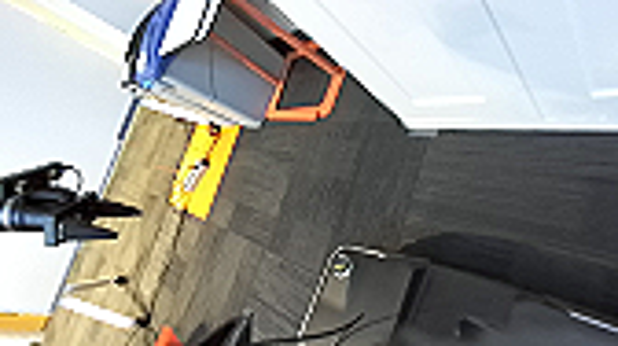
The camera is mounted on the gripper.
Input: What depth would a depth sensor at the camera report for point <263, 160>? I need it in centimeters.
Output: 170
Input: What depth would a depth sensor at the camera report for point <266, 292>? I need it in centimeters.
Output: 136
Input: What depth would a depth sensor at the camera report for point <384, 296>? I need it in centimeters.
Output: 73
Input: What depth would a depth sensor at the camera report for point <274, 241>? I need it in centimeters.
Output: 144
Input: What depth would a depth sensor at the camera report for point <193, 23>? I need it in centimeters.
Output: 118
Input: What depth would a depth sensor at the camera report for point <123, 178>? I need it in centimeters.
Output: 323
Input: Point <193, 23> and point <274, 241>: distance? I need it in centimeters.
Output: 93
